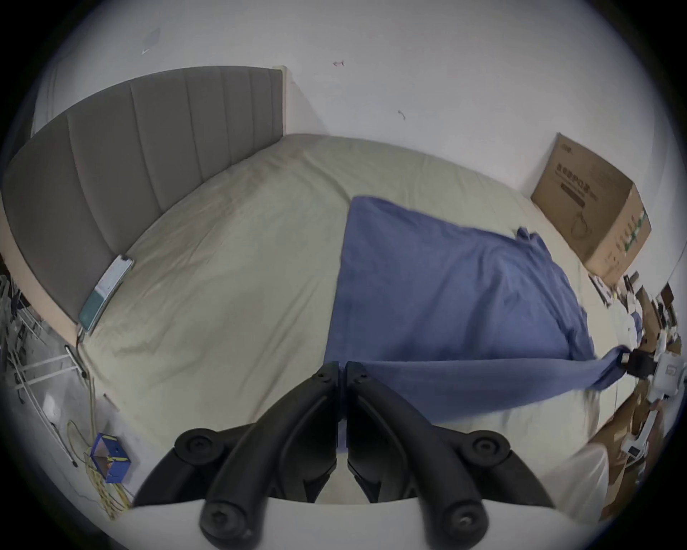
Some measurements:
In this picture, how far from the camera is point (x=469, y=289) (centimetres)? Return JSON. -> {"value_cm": 28.3}
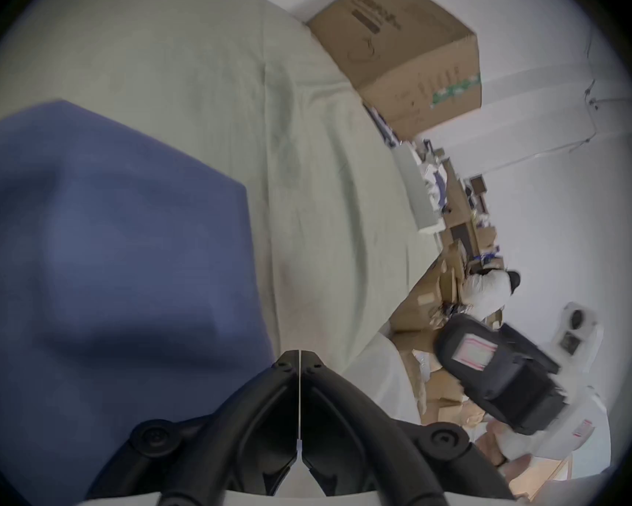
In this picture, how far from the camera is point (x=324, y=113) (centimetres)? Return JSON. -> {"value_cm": 28.4}
